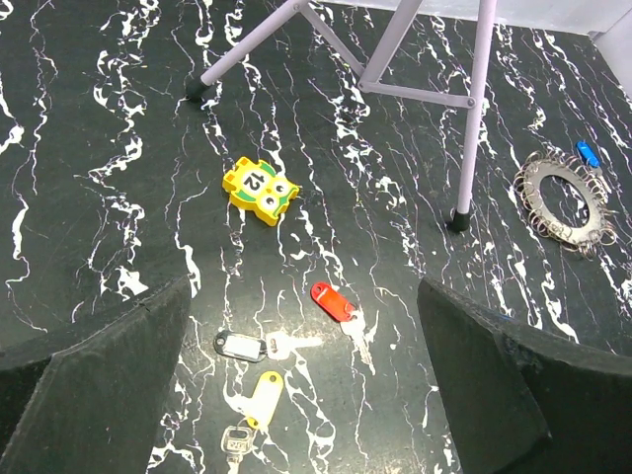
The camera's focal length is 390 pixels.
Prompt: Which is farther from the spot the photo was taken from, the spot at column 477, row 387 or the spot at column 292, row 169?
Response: the spot at column 292, row 169

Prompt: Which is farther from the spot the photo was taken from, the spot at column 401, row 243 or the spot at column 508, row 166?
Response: the spot at column 508, row 166

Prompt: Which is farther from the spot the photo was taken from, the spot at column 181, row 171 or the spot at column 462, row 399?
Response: the spot at column 181, row 171

